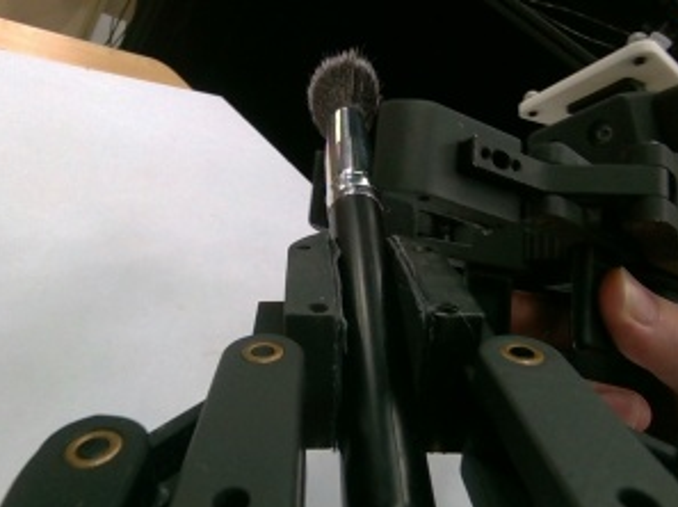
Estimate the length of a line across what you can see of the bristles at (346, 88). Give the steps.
Physical span: about 2.5 cm
Edges: (308, 102), (377, 78)
Span in the image = sqrt((377 - 308)^2 + (102 - 78)^2) = 73 px
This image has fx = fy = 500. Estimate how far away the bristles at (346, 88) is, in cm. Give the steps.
Distance = focal length * physical span / span in the image = 500 * 2.5 / 73 = 17.1 cm
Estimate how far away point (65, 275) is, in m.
0.251
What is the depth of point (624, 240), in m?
0.143
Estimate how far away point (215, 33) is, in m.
1.223
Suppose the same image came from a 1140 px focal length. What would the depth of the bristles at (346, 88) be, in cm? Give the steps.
Distance = focal length * physical span / span in the image = 1140 * 2.5 / 73 = 39.0 cm
